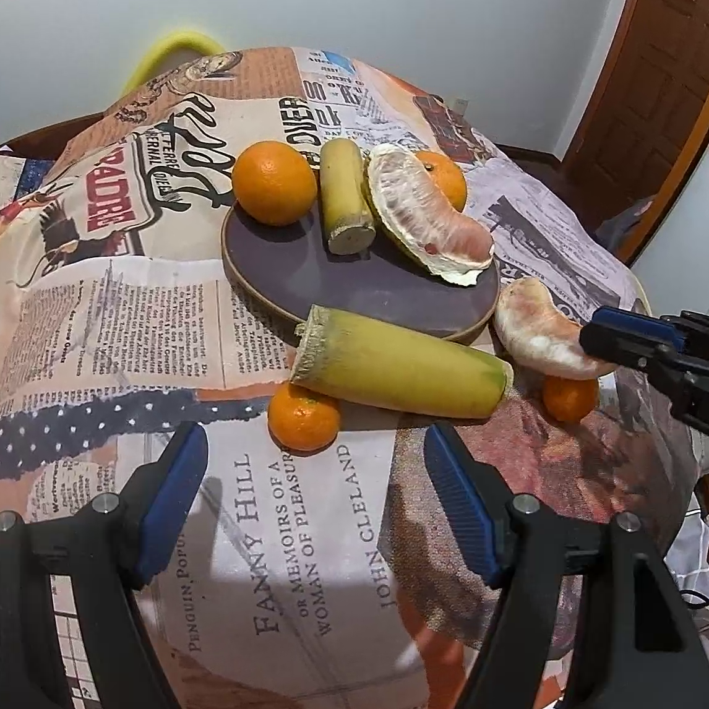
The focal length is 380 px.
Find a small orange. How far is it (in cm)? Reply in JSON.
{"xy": [302, 419], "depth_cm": 16.0}
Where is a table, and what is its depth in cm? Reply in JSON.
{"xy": [304, 579], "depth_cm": 12.7}
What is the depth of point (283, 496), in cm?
15.2
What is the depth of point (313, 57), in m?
0.541
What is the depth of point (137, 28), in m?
0.897
